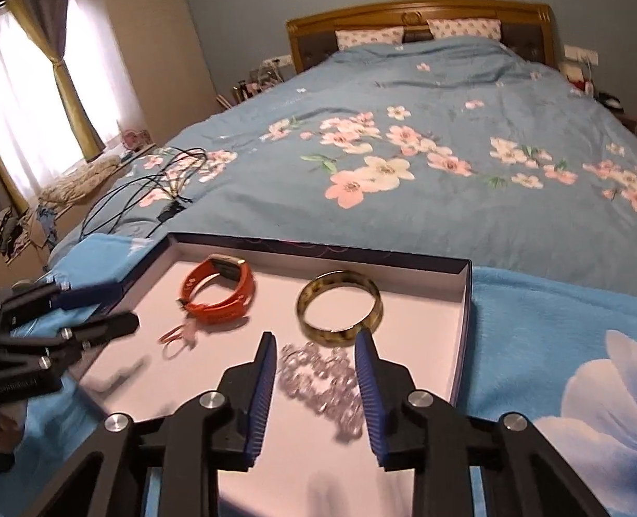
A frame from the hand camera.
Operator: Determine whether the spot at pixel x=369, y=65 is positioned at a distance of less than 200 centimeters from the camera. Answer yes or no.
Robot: yes
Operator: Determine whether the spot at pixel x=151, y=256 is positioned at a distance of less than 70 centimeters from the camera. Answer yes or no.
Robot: yes
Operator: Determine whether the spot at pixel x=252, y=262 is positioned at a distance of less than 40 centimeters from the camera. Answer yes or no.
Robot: yes
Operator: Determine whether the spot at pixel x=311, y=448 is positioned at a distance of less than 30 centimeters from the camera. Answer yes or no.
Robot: yes
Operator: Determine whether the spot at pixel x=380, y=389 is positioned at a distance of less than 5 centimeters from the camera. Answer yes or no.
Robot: no
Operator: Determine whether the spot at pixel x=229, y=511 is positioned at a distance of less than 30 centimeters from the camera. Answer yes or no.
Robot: yes
